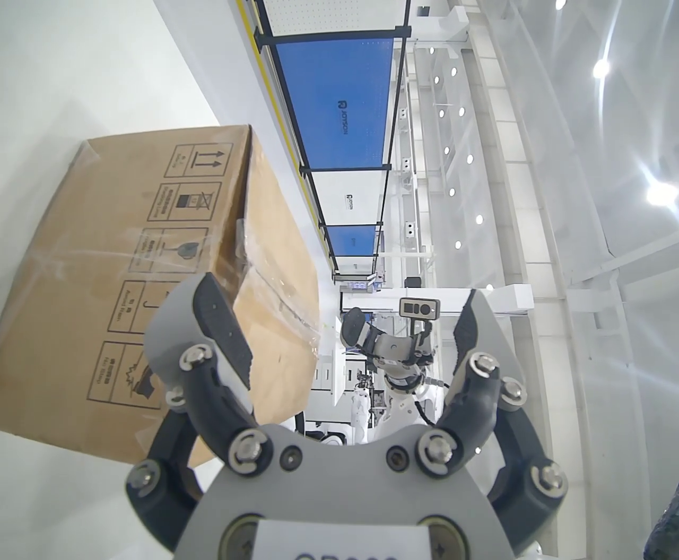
the spot at (502, 67) depth value	5.3 m
the spot at (483, 195) camera range	5.7 m
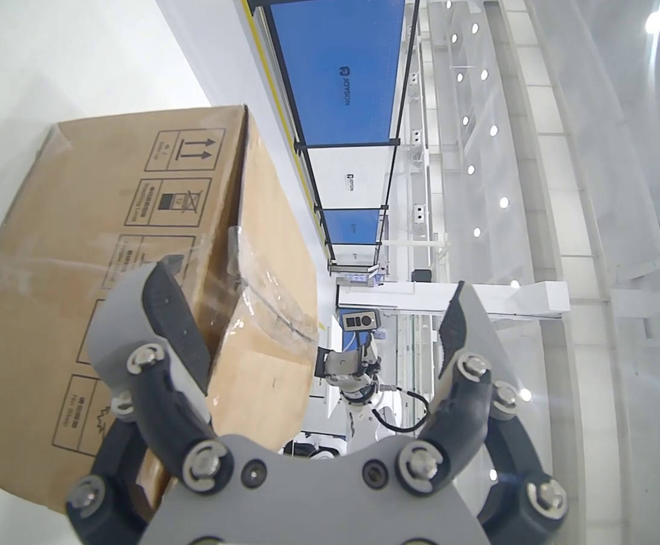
the spot at (285, 142) depth value	2.8 m
the spot at (546, 93) camera range	4.9 m
